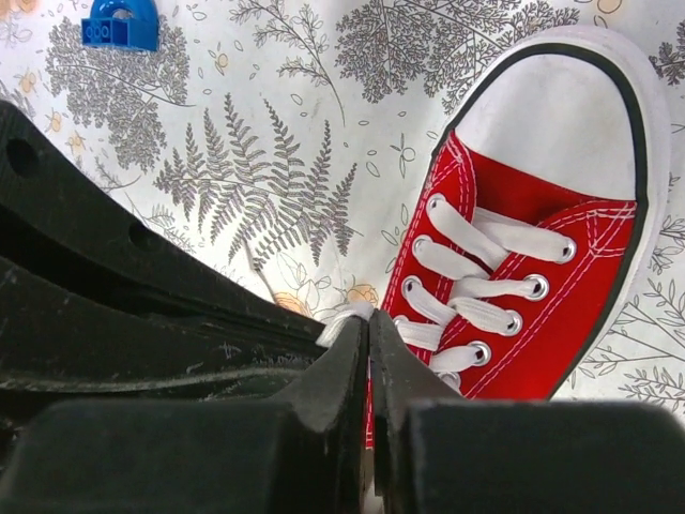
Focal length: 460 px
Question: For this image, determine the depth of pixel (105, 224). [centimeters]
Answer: 10.9 cm

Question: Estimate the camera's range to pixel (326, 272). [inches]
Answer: 10.2 in

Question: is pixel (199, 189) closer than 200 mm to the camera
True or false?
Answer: false

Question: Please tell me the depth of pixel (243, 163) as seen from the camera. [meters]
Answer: 0.280 m

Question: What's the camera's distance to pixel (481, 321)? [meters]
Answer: 0.163 m

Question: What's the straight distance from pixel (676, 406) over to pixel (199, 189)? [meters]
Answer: 0.279 m

